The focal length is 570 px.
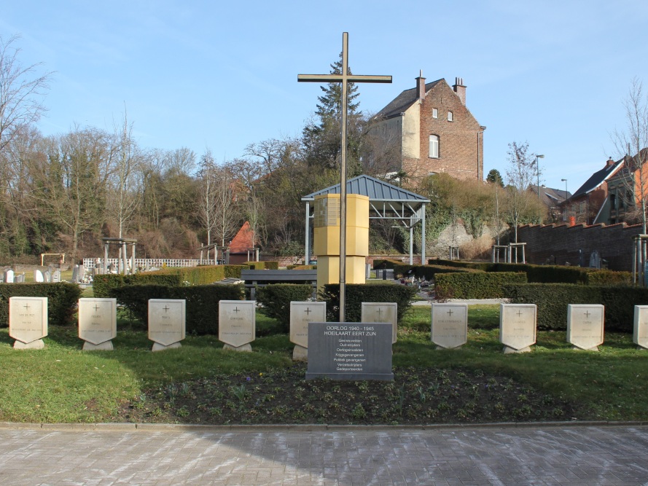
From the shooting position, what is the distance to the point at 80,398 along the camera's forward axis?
705 centimetres

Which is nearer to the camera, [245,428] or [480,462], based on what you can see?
[480,462]

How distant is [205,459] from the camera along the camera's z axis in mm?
5312

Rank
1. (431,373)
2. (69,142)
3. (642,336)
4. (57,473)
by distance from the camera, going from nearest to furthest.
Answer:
(57,473)
(431,373)
(642,336)
(69,142)

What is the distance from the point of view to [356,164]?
46.8 m

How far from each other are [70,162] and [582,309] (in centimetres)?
4488

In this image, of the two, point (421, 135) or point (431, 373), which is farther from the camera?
point (421, 135)

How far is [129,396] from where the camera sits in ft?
23.4

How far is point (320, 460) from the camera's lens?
17.3 ft

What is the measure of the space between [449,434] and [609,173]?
181 ft

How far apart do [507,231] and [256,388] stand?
39.4m

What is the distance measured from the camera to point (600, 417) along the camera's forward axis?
6.48m

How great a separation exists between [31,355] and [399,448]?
663cm

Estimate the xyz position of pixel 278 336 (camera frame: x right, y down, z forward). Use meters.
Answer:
(-0.88, 1.80, 10.97)

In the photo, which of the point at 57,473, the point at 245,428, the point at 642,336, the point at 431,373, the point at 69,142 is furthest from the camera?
the point at 69,142

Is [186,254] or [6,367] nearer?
[6,367]

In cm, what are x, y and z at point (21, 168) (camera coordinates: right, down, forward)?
(-2354, -579, 4492)

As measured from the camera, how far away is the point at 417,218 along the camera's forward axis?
32.6 meters

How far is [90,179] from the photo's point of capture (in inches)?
1821

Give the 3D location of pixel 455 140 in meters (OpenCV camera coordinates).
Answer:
(12.60, -9.87, 54.54)

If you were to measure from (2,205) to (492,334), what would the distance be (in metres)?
45.0

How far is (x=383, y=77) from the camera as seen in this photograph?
27.2ft

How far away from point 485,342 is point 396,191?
20.2 m
